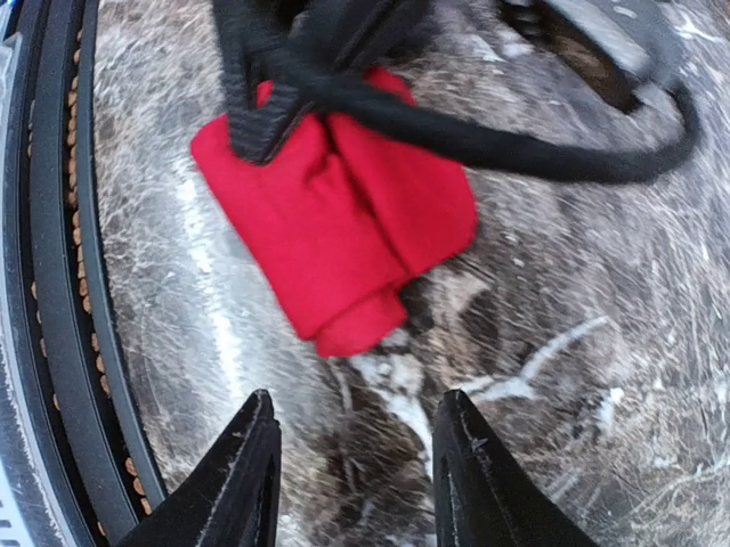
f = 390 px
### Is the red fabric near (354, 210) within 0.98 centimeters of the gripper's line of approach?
no

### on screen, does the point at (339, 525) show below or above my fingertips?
below

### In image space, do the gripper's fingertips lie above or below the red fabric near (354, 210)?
below

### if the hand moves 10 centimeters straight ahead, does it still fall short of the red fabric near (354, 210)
no

